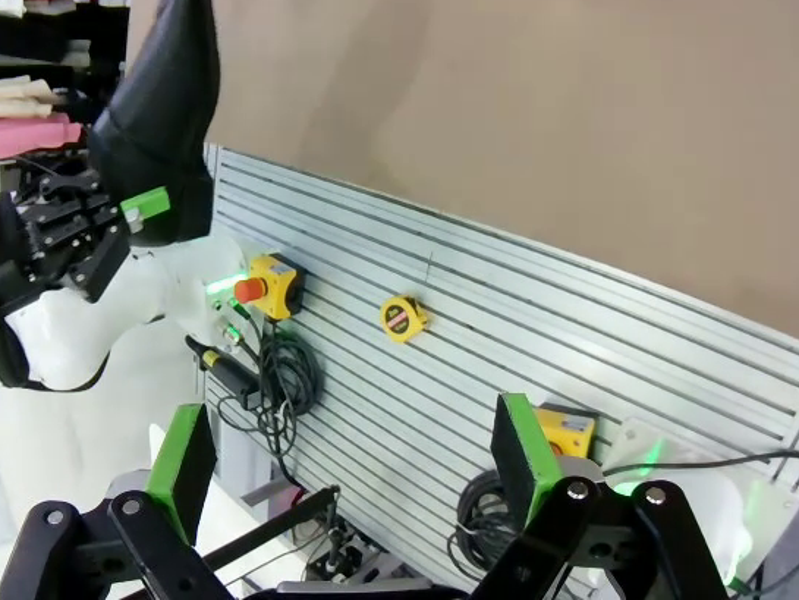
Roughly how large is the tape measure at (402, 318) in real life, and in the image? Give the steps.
Real span: about 5.6 cm
Edge pixels: (390, 300), (413, 335)
Apparent span = sqrt((413 - 390)^2 + (335 - 300)^2) = 42 px
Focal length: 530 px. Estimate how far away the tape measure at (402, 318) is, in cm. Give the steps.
Depth = focal length * real span / apparent span = 530 * 5.6 / 42 = 70.7 cm
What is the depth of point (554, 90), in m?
0.387
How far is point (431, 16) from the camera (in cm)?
45.0
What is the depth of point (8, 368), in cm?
35.1
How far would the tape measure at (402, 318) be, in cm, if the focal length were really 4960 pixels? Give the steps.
Depth = focal length * real span / apparent span = 4960 * 5.6 / 42 = 661.3 cm
